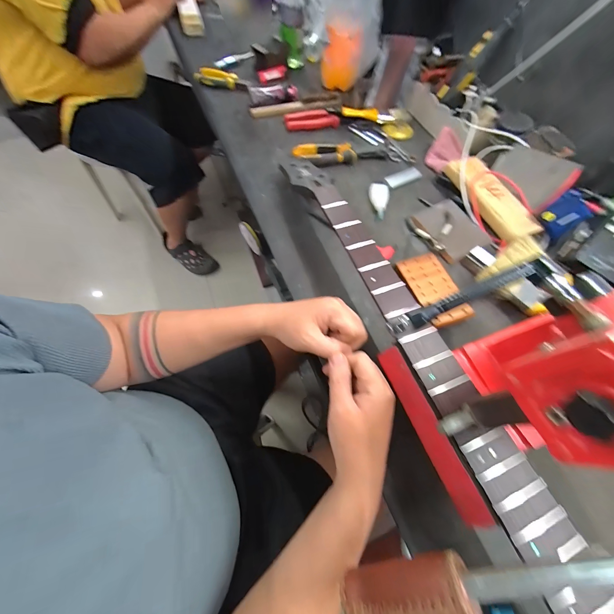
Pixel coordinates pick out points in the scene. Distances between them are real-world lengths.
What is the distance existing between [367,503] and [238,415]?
0.986 feet

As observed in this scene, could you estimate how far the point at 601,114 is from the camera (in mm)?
449

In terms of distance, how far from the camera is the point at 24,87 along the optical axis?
0.809 metres

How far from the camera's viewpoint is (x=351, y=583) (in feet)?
0.748

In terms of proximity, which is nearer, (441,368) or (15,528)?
(15,528)

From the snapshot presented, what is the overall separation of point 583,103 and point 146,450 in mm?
853

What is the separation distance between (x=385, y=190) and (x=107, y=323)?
539 mm

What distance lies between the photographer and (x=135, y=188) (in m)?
1.217

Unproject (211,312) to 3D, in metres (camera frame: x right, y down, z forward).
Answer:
(-0.141, 0.008, 0.392)

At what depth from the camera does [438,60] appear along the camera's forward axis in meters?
0.619

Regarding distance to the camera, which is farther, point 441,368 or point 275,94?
point 275,94

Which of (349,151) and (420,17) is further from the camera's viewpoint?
(420,17)

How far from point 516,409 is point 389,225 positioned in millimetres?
380

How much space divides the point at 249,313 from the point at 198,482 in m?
0.223

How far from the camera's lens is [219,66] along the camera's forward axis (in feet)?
2.482

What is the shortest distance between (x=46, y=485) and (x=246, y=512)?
0.323 metres

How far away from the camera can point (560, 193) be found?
44.0 centimetres

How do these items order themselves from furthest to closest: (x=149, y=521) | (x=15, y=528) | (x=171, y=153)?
(x=171, y=153) > (x=149, y=521) > (x=15, y=528)

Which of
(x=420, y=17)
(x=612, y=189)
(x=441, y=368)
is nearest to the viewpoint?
(x=441, y=368)

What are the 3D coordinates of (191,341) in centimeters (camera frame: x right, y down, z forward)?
(-16.7, 4.9, 38.5)

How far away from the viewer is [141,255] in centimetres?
177.3

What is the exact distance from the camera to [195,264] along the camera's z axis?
1.308 metres

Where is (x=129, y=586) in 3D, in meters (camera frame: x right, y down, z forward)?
(-0.131, 0.207, 0.197)
